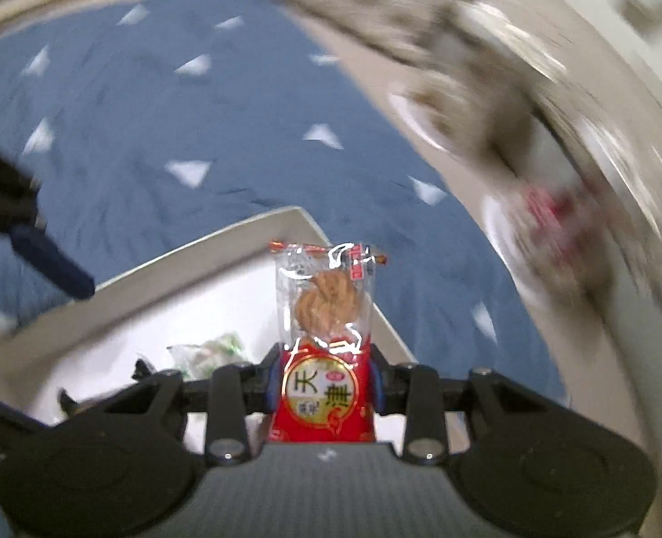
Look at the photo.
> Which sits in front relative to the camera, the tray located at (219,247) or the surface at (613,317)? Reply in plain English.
The tray located at (219,247) is closest.
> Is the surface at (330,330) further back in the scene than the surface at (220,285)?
no
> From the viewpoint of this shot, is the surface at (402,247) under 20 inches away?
yes
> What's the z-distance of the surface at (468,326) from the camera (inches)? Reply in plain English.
It's about 12.6 inches away.
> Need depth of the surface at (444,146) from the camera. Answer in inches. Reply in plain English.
The camera is 19.8 inches from the surface at (444,146).
